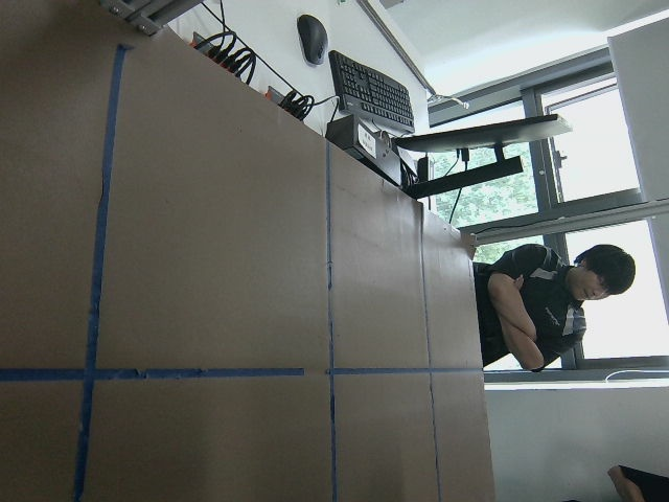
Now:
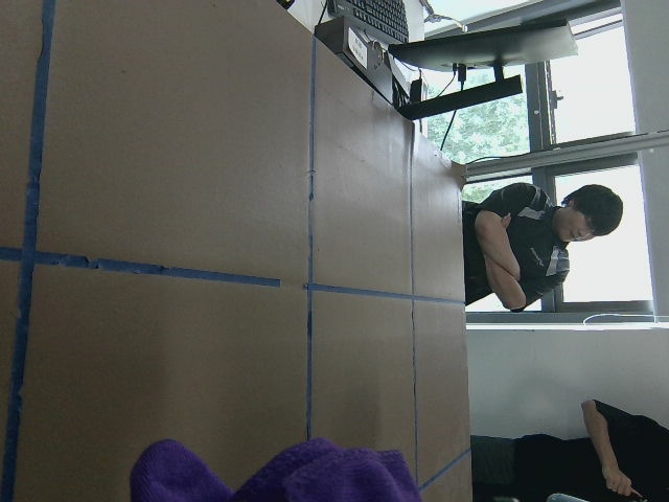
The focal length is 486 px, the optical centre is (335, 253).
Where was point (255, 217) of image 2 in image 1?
[280, 312]
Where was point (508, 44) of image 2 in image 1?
[506, 133]
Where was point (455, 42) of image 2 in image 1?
[457, 134]
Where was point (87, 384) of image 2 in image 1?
[136, 486]
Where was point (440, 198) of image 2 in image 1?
[452, 269]
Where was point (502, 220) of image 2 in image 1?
[514, 281]
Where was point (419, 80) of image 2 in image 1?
[426, 157]
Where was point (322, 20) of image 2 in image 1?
[333, 118]
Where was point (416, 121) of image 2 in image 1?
[425, 199]
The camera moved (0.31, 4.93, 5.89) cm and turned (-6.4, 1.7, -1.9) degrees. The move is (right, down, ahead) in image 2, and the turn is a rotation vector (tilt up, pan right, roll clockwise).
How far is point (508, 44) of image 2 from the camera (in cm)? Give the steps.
Same point in image 1: (506, 133)
Lens distortion: small
Without the rotation = (506, 133) rotated by (6.4, -1.7, 1.9) degrees = (500, 81)
Disparity in y = 81 - 44 = 37 px
Pixels from centre = 81 - 253 = -172 px
Depth = (focal length · move down - pixels from centre · move ahead) / disparity = (486 · 4.93 - (-172) · 5.89) / 37 = (2395.98 - (-1013.08)) / 37 = 3409.06 / 37 = 92.1 cm
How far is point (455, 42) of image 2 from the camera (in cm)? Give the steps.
Same point in image 1: (457, 134)
Lens distortion: small
Without the rotation = (457, 134) rotated by (6.4, -1.7, 1.9) degrees = (451, 80)
Disparity in y = 80 - 42 = 38 px
Pixels from centre = 80 - 253 = -173 px
Depth = (focal length · move down - pixels from centre · move ahead) / disparity = (486 · 4.93 - (-173) · 5.89) / 38 = (2395.98 - (-1018.97)) / 38 = 3414.95 / 38 = 89.9 cm
